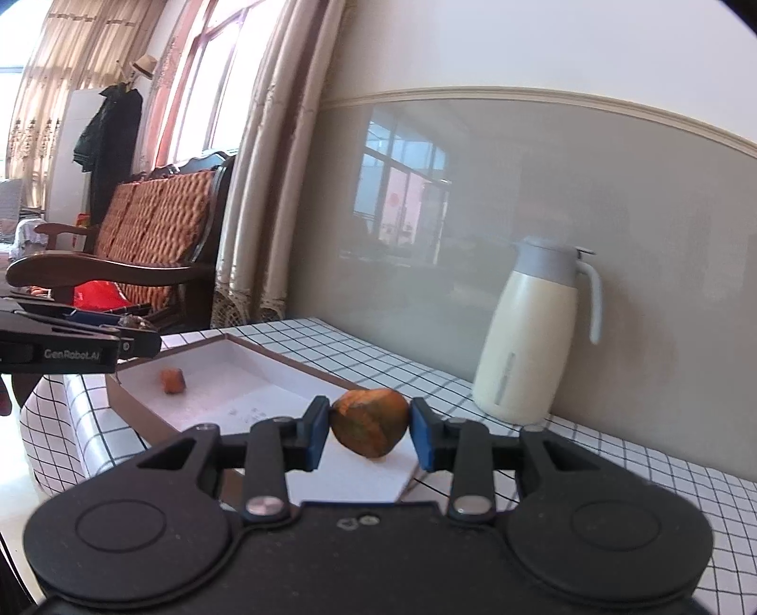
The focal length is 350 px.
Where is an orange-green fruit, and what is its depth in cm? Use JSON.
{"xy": [370, 428], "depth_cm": 13.2}
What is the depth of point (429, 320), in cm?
68.9
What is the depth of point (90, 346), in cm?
13.1
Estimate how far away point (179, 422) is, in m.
0.340
